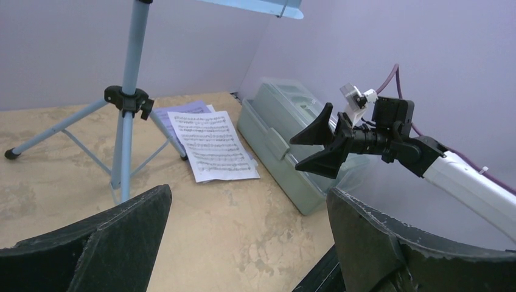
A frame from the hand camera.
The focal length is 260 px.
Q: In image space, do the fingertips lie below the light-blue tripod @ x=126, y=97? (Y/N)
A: Y.
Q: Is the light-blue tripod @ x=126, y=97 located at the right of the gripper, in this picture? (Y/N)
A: N.
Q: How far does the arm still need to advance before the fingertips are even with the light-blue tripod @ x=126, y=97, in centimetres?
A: Around 24 cm forward.
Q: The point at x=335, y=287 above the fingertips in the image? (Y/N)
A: N.
